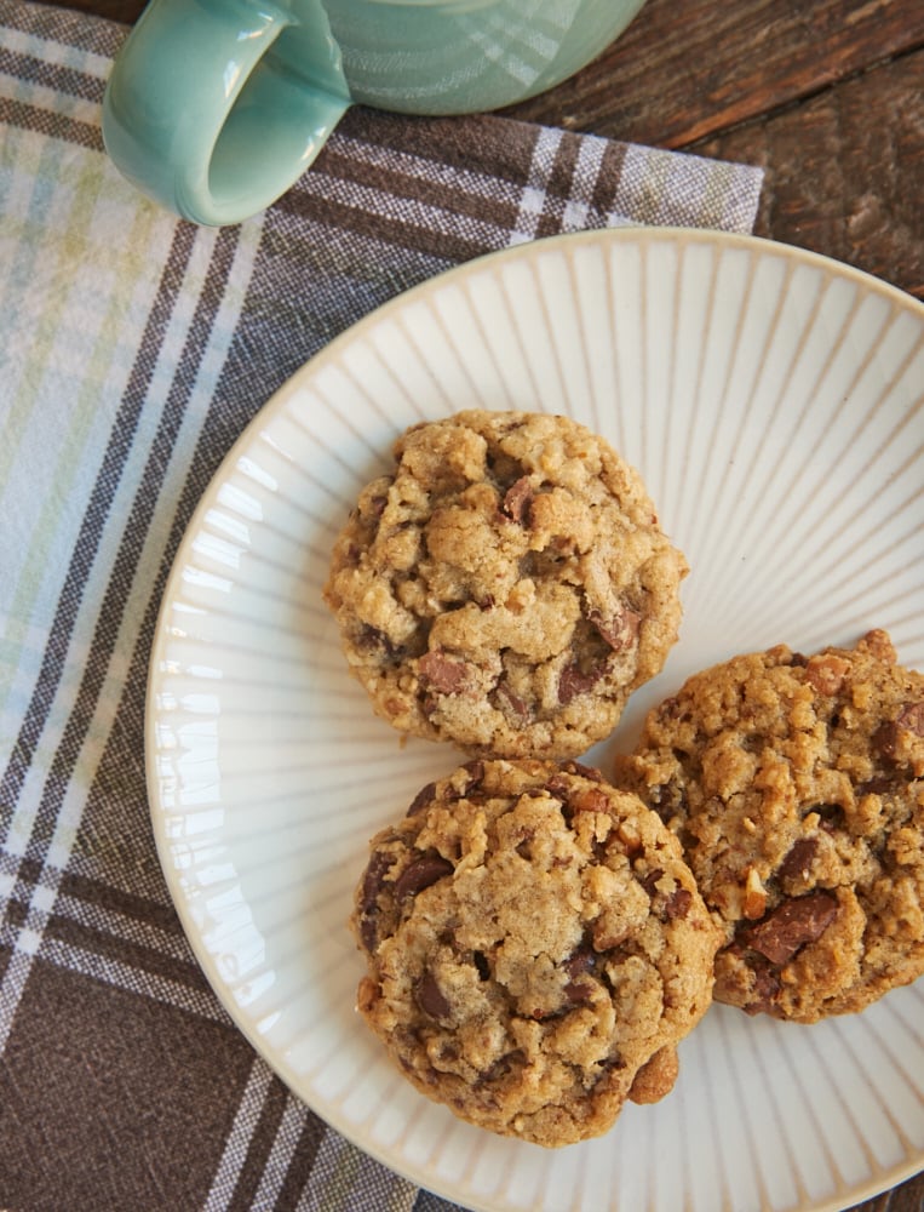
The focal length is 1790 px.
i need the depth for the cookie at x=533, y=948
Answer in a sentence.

It's 33.4 cm away.

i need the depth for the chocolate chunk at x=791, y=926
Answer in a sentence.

It's 34.1 cm away.

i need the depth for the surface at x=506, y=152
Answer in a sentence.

It's 38.4 cm away.

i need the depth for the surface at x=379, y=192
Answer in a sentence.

It's 38.3 cm away.

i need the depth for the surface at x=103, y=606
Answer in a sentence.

It's 38.7 cm away.

